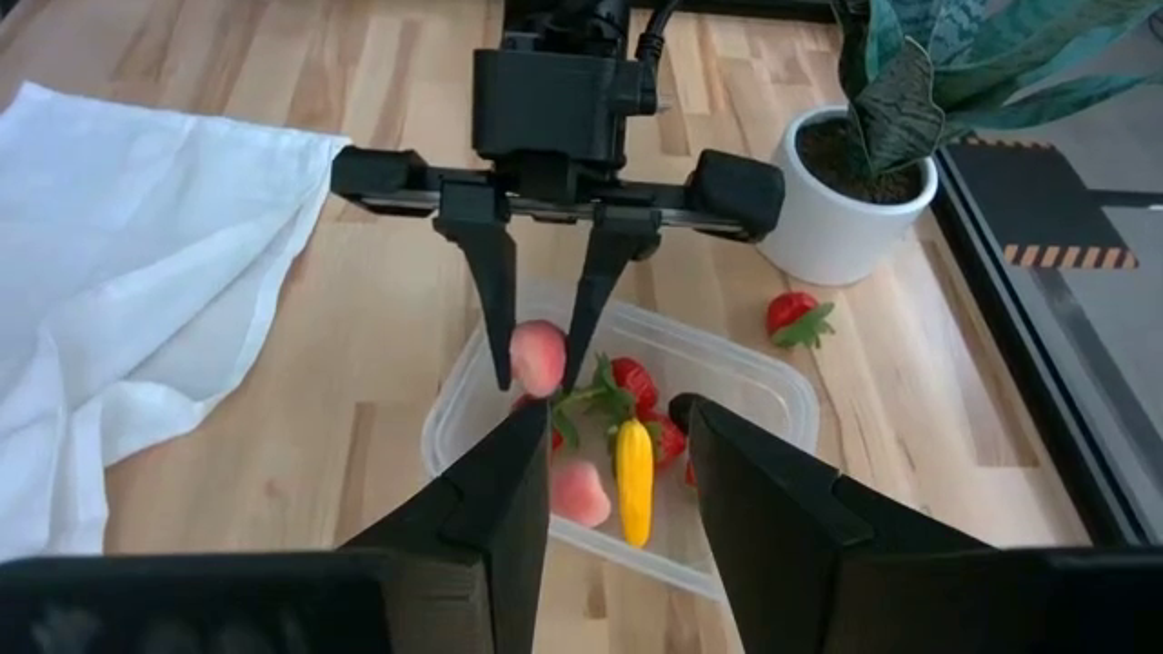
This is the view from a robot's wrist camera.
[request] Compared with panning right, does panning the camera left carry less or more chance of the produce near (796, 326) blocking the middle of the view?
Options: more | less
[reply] less
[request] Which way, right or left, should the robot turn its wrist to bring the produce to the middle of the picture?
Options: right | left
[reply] right
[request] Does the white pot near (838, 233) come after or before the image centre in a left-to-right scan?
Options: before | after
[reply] after
